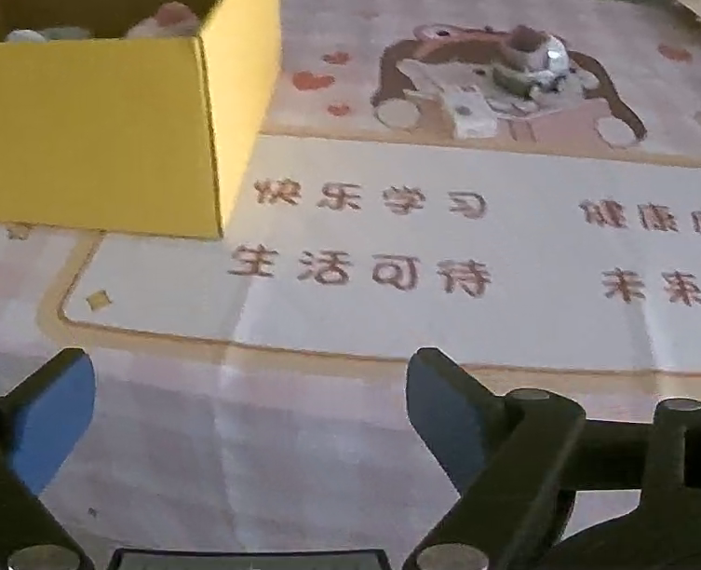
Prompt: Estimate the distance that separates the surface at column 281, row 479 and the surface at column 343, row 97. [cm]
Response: 28.8 centimetres

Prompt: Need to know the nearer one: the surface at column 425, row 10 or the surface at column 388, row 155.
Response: the surface at column 388, row 155

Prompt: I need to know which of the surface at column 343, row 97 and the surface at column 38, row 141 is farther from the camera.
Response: the surface at column 343, row 97

